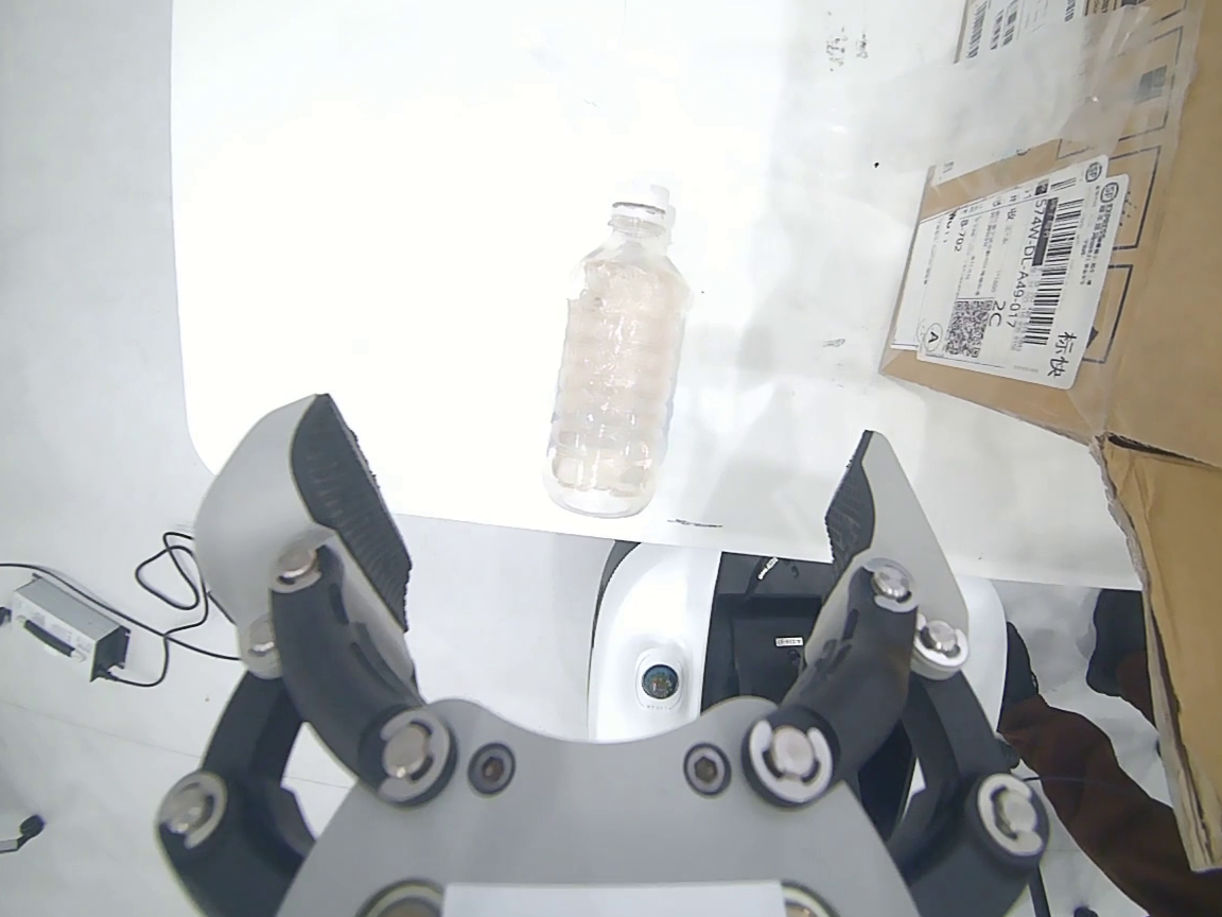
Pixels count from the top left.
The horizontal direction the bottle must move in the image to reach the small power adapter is left.
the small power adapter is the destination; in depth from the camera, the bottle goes farther
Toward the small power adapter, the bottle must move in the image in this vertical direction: down.
